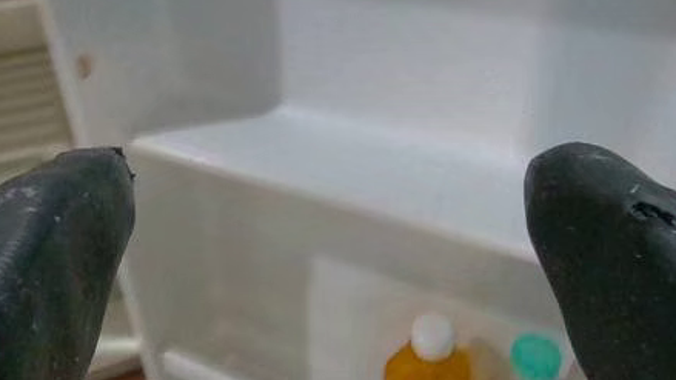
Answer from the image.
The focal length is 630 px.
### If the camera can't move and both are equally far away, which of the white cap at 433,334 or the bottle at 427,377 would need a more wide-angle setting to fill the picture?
the bottle

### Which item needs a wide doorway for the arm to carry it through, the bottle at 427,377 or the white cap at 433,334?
the bottle

